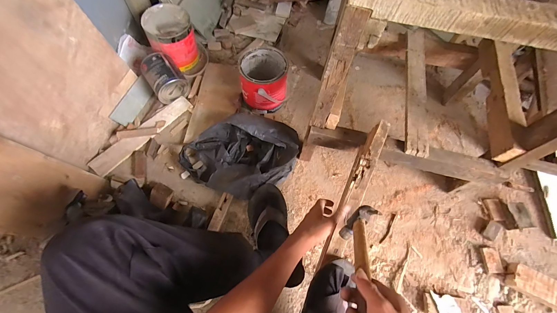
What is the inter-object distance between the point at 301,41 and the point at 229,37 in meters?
0.296

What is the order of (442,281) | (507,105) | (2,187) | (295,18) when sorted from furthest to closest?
(295,18) > (442,281) > (507,105) > (2,187)

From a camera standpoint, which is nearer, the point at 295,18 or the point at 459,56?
the point at 459,56

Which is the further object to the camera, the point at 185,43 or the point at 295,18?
the point at 295,18

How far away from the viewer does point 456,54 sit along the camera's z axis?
772mm

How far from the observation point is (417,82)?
686 mm

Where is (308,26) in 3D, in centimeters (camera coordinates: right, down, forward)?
(12.8, -55.6, 107.8)

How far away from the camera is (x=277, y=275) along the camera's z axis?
1.360 feet

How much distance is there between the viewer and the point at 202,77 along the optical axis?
911 millimetres

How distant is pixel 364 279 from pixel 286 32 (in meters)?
0.964

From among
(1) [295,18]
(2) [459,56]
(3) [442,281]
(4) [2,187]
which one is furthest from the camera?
(1) [295,18]

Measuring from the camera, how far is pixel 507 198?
0.754 metres

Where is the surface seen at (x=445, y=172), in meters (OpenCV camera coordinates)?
(0.415, 0.041, 0.624)

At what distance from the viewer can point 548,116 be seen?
19.83 inches

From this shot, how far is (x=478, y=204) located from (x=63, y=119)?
3.937 ft

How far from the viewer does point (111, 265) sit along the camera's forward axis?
36.4cm

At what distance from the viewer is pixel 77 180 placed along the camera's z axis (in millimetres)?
671

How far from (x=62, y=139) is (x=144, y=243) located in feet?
1.621

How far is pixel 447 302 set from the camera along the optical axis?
65.6 cm

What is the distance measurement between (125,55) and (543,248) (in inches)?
56.86

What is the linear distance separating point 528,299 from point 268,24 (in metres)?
1.225

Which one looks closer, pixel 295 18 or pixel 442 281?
pixel 442 281

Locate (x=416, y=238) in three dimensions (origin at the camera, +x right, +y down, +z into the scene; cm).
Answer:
(38.9, 23.2, 70.9)
